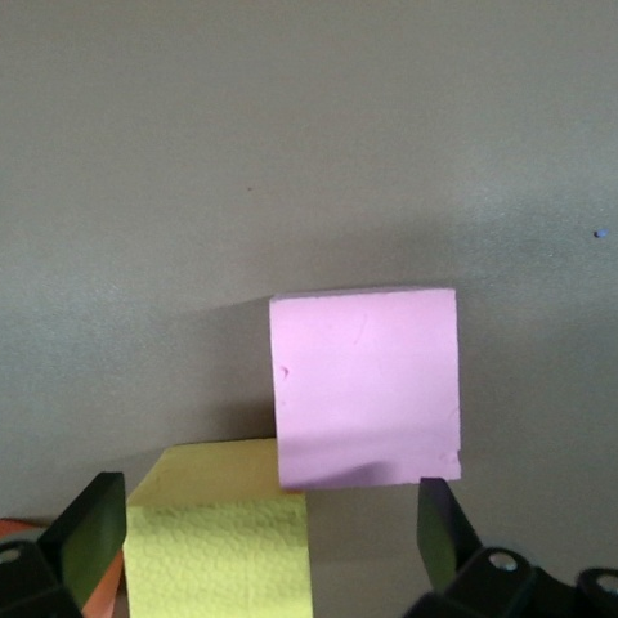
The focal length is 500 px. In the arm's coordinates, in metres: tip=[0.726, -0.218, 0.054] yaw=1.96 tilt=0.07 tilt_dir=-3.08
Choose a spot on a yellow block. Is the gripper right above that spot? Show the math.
Yellow block: pixel (220, 533)
Going straight down, the gripper lands at: (272, 503)
Offset right in the picture ~ -0.017 m
Offset up in the picture ~ -0.008 m
Picture right, in the arm's axes = (cos(yaw), sin(yaw)) = (cos(1.96), sin(1.96)) = (-0.379, 0.925)
Picture up, in the arm's axes = (-sin(yaw), cos(yaw)) = (-0.925, -0.379)
Move = offset right * picture right + offset up * picture up = -0.017 * (-0.379, 0.925) + (-0.008) * (-0.925, -0.379) = (0.014, -0.013) m
New position = tip + move = (0.726, -0.218) + (0.014, -0.013) = (0.740, -0.231) m
Length of the move = sqrt(0.014**2 + (-0.013)**2) = 0.019 m
Lined up (within 0.02 m)? 0.019 < 0.02, so yes
